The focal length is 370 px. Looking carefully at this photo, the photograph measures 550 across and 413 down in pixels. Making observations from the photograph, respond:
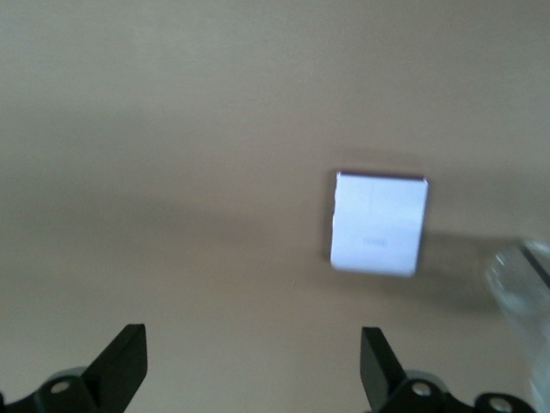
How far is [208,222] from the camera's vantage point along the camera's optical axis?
0.368 meters

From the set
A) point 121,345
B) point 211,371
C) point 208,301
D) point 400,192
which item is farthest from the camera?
point 211,371

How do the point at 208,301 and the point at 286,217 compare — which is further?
the point at 208,301

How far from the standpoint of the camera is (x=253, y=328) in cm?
39.2

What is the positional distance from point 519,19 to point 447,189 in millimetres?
137

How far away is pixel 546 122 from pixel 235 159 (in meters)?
0.259

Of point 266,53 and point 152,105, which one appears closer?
point 266,53

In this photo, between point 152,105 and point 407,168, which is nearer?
point 407,168

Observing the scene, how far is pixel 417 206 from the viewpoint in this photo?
31.1cm

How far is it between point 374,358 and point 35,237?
16.63 inches

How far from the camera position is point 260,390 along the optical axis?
0.413 m

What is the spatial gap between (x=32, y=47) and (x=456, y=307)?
1.552 ft

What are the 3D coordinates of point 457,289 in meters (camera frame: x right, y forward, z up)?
(0.167, 0.335, -0.076)

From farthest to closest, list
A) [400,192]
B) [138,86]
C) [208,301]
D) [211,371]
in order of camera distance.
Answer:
[211,371]
[208,301]
[138,86]
[400,192]

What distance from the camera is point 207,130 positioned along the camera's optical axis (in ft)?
1.122

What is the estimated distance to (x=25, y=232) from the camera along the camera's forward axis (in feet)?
1.374

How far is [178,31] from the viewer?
0.322 metres

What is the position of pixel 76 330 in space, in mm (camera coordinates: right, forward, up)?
(-238, 445, -149)

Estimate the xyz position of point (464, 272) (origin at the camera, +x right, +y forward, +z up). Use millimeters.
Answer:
(172, 329, -60)

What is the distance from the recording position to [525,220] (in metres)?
0.306

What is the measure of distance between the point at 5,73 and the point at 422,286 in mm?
458

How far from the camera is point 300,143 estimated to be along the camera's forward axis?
32.8 cm

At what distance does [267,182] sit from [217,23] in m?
0.144
